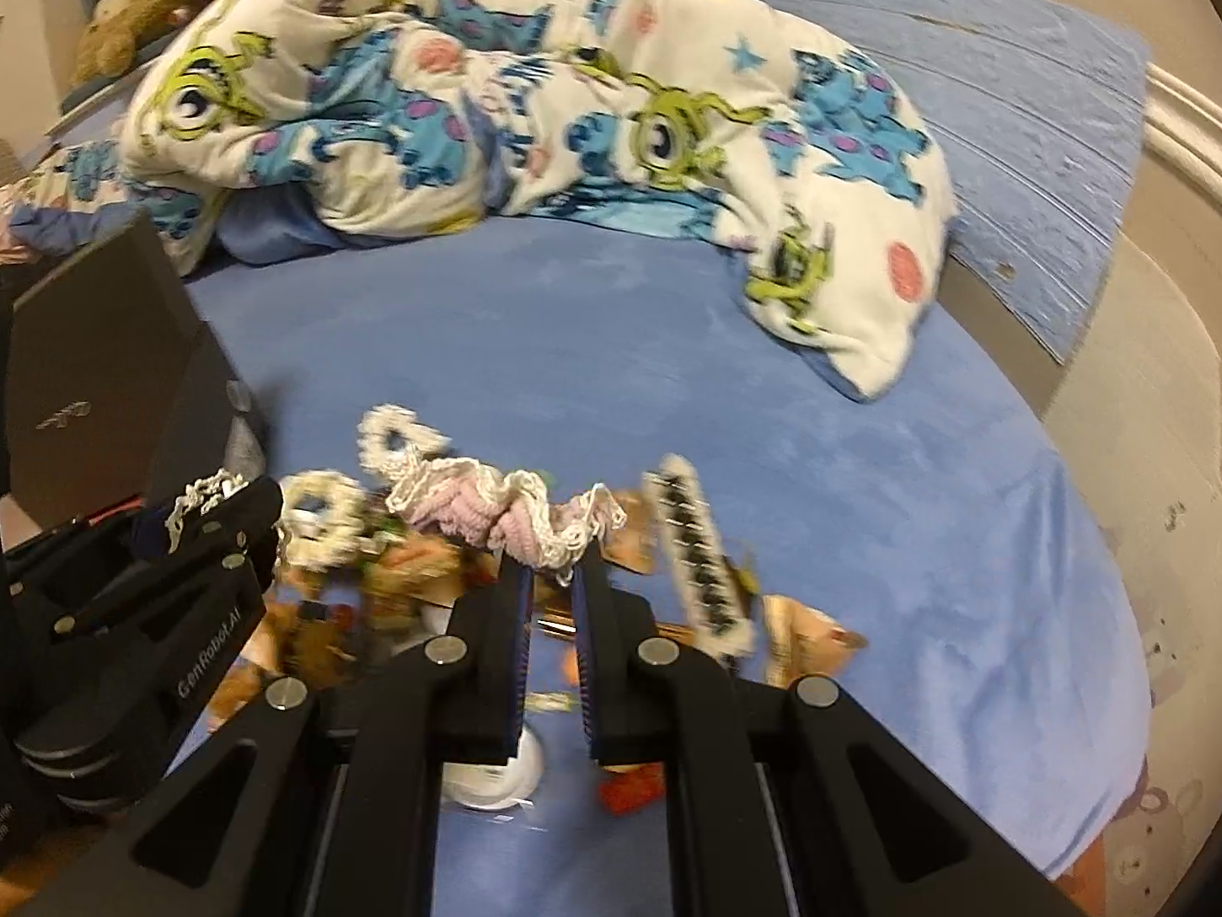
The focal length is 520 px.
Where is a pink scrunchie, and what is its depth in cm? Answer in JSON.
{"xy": [506, 511], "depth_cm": 12.5}
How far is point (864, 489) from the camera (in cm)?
29.9
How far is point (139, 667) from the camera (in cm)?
6.9
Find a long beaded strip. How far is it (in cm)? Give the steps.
Position in the image: (698, 561)
Opposite edges: (670, 568), (721, 551)
Apparent size = √((721 − 670)² + (568 − 551)²) = 54 px
True size ≈ 2.9 cm
Distance = focal length × true size / apparent size = 520 × 2.9 / 54 = 27.9 cm
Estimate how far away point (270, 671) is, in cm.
25.1
